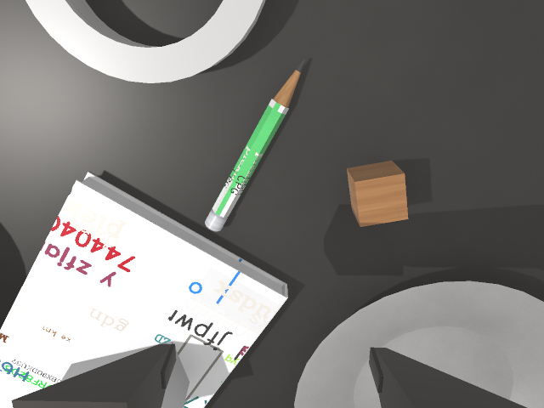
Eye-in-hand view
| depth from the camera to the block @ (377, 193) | 20.8 centimetres |
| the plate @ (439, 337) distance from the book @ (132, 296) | 18.1 centimetres |
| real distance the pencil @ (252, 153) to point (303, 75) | 4.5 centimetres |
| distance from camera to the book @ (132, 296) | 23.8 centimetres |
